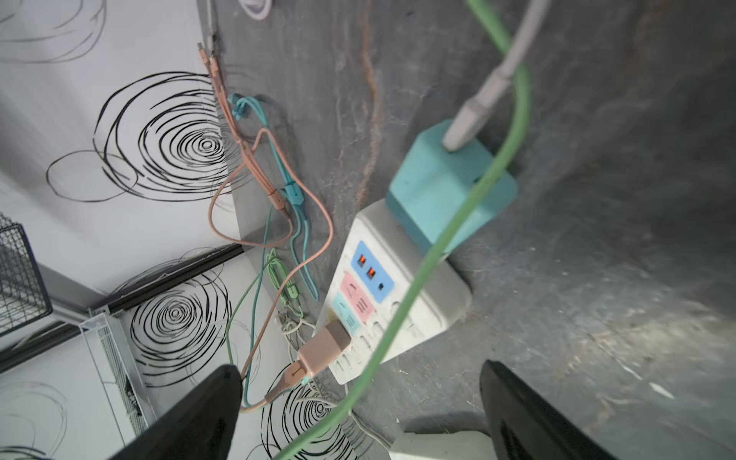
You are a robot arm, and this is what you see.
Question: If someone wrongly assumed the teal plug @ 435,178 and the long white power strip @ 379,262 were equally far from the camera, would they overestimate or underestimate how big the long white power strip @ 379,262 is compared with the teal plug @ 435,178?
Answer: underestimate

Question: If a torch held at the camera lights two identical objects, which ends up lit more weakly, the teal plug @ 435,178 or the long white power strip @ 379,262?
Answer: the long white power strip

